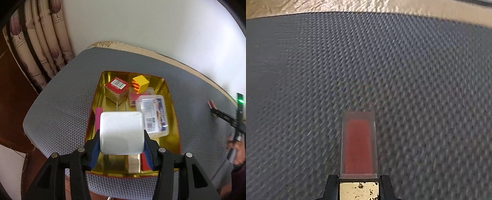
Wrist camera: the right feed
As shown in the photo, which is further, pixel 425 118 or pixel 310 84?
pixel 310 84

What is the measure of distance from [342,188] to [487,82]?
126 millimetres

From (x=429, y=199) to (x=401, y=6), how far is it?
0.650 feet

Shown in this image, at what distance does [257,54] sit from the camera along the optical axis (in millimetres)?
221

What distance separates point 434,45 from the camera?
18.2 centimetres

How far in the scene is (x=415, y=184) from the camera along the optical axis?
114 mm

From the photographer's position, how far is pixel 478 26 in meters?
0.193

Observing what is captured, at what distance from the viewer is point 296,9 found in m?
0.271

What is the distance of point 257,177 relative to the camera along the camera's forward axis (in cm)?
13.1

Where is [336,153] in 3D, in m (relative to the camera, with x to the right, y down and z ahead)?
(-0.020, 0.033, 0.134)

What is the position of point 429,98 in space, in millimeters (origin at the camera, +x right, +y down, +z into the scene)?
(41, -1, 148)

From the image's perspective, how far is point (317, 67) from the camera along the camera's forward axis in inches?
7.36

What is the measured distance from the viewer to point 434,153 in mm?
124

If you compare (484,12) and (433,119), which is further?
(484,12)

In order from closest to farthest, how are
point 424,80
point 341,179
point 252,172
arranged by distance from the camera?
point 341,179 < point 252,172 < point 424,80

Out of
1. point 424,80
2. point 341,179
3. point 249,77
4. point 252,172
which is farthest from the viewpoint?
point 249,77

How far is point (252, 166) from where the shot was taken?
0.448ft

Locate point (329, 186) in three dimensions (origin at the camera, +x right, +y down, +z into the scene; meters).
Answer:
(-0.017, 0.038, 0.092)

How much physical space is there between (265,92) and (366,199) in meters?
0.136

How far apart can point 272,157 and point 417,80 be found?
0.381 ft

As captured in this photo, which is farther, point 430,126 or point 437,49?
point 437,49

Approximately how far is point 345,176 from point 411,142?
1.97 inches

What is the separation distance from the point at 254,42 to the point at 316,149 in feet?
0.592
